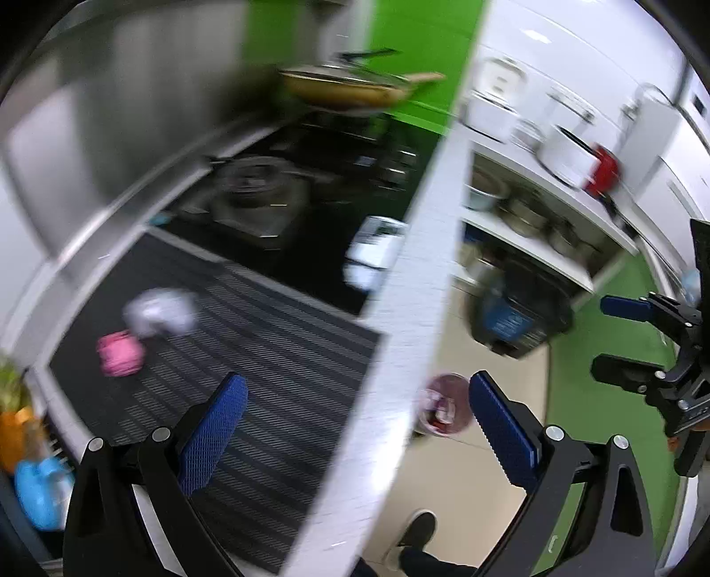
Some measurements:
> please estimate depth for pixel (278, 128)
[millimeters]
Somewhere near 599mm.
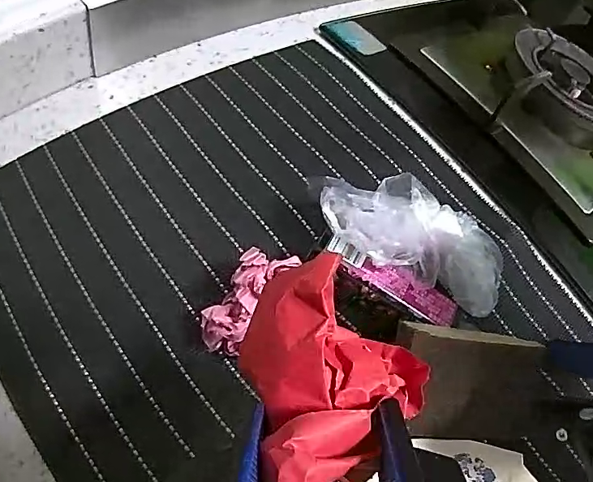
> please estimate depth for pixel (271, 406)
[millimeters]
Somewhere near 113mm.
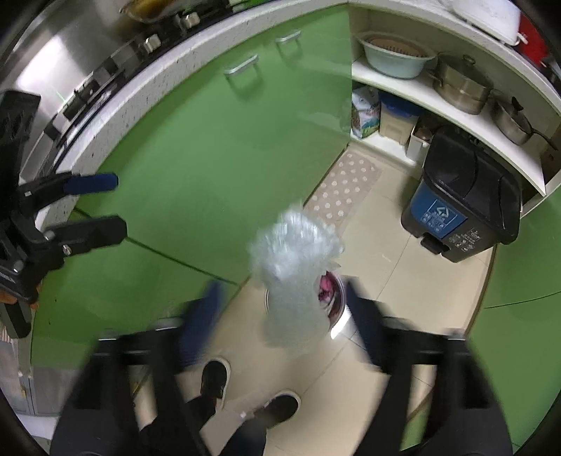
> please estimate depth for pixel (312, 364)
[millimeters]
Somewhere near 688mm.
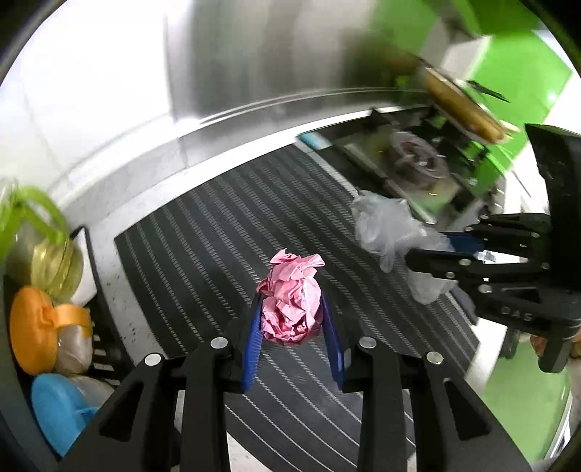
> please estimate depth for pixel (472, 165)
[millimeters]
Somewhere near 454mm.
